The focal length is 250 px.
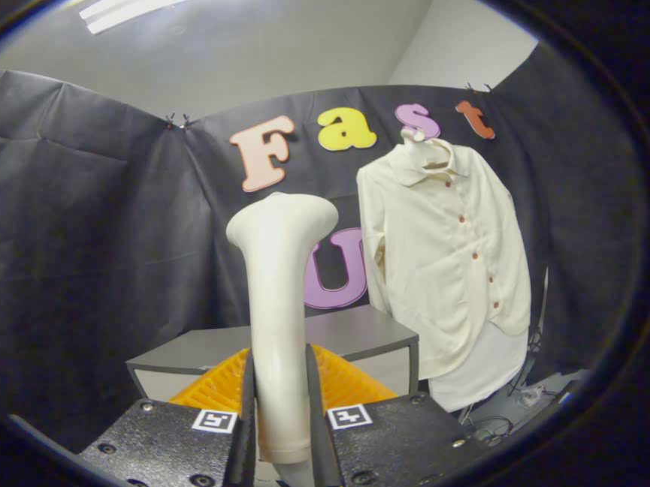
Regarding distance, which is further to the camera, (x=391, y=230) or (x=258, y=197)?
(x=258, y=197)

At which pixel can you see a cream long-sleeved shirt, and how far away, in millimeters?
(445,256), 498 millimeters

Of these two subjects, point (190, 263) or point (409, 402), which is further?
point (190, 263)

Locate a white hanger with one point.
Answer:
[419,147]

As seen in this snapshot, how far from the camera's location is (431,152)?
571mm

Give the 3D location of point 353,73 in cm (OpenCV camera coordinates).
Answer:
(43.3, -217.6, 212.0)

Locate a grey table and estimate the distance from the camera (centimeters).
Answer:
[367,335], 39.4 centimeters

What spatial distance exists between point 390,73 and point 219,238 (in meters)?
3.061

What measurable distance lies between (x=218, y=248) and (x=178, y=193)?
0.860ft

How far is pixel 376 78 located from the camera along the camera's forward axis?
89.79 inches

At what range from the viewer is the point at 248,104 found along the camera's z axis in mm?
917

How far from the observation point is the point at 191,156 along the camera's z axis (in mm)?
834

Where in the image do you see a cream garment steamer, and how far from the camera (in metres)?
(279, 301), 0.139 metres

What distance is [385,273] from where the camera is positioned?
50.9 cm

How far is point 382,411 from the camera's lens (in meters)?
0.066

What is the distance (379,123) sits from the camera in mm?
925

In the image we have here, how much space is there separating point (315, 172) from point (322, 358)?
839 millimetres

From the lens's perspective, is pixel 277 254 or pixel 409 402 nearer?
pixel 409 402

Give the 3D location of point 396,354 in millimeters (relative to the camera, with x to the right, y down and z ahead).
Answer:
(116, 191, 330)

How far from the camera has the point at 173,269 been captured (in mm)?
607

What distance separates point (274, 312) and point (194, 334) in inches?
22.00

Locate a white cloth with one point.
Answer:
(484, 373)
